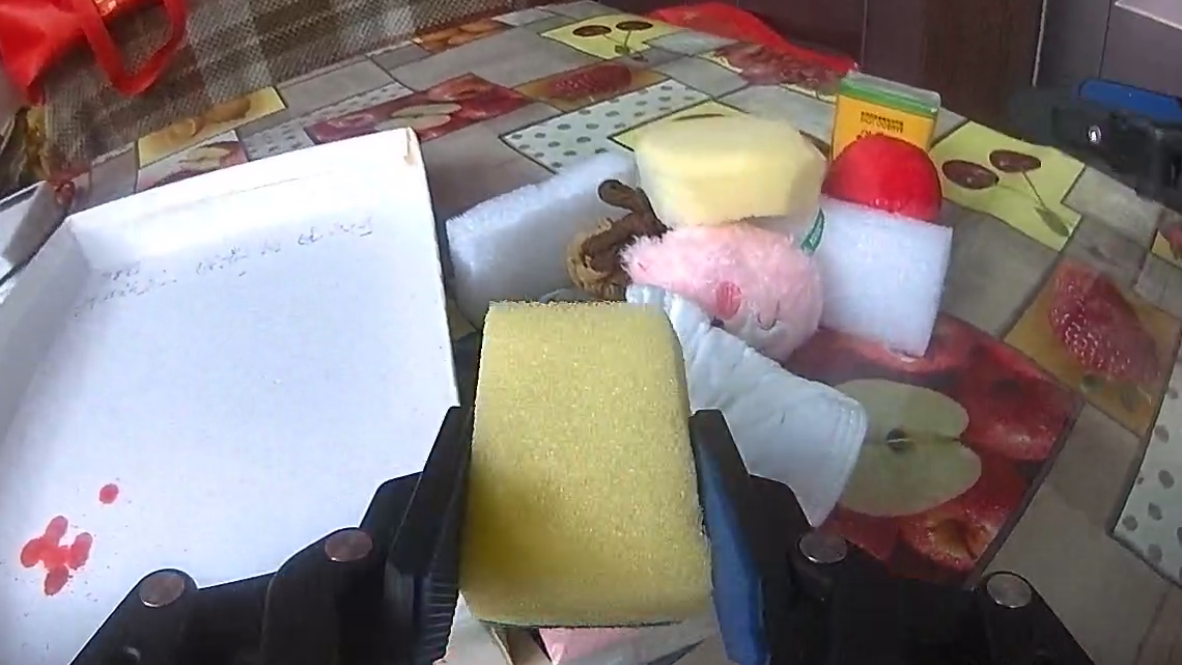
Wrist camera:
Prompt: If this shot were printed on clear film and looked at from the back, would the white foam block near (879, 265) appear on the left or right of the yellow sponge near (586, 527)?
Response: left

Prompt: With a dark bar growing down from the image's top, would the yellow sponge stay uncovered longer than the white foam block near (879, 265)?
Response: yes

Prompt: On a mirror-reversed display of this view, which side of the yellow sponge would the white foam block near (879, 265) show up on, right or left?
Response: left

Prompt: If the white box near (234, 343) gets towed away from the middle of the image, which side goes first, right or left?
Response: left

